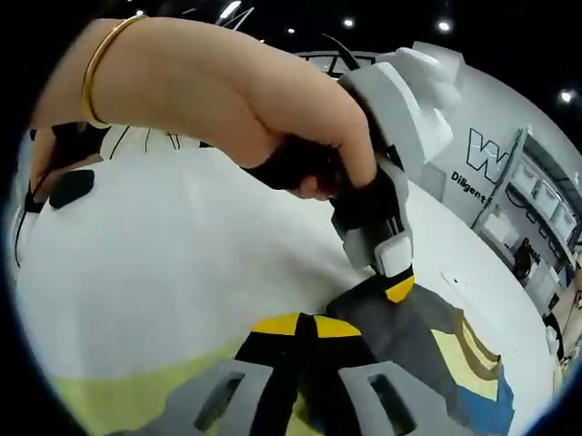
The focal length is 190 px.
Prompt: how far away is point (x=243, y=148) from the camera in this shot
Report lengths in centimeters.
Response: approx. 8.3 centimeters

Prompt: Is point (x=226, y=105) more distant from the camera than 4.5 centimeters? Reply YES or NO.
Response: YES

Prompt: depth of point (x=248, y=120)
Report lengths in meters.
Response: approx. 0.071 meters

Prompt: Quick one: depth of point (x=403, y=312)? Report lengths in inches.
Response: approx. 6.0 inches

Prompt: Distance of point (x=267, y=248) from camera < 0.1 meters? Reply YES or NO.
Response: NO

